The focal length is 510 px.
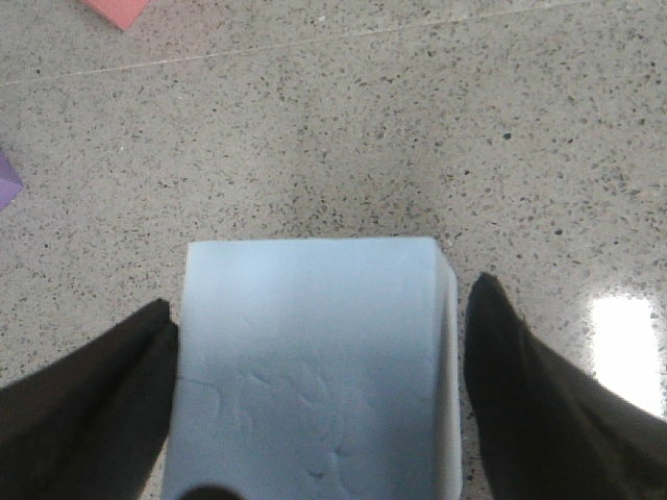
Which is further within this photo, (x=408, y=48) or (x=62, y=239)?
(x=62, y=239)

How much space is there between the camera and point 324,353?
101 mm

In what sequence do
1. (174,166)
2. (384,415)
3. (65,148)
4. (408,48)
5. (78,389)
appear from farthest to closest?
(65,148) → (174,166) → (408,48) → (384,415) → (78,389)

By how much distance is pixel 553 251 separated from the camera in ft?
0.676

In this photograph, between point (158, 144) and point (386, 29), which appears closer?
point (386, 29)

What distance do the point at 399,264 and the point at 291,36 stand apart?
207mm

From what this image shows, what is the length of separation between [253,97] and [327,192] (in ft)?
0.234

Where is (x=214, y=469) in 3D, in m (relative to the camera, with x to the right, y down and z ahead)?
(-0.023, 0.047, 0.100)

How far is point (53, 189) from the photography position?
300 mm

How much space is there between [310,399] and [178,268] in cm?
17.7

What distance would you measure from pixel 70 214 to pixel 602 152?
0.272m

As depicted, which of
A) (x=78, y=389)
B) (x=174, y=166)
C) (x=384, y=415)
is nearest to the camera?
(x=78, y=389)

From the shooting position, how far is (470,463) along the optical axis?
196mm

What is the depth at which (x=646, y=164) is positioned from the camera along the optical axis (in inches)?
8.03

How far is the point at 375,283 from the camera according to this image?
4.05 inches

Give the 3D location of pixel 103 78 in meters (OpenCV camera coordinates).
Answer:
(-0.139, -0.089, 0.310)

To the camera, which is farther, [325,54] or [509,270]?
[325,54]

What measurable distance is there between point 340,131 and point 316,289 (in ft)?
0.515

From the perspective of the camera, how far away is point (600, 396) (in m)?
0.077

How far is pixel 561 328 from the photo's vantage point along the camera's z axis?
19.8 cm

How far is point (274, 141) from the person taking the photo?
261 mm

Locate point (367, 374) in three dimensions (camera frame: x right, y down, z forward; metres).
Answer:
(0.006, 0.028, 0.098)

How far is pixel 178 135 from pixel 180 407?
20.4 cm
